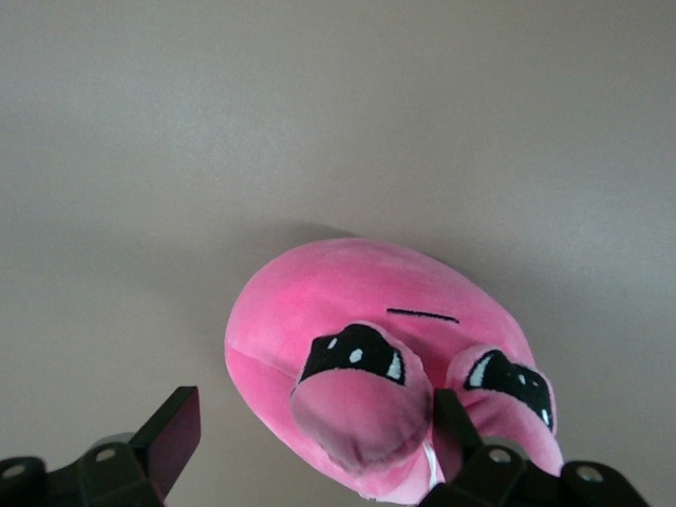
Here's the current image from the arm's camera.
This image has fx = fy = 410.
**Question:** In this image, is the pink toy at pixel 359,306 less than 40 millimeters from the tips of the fingers?
**Answer:** No.

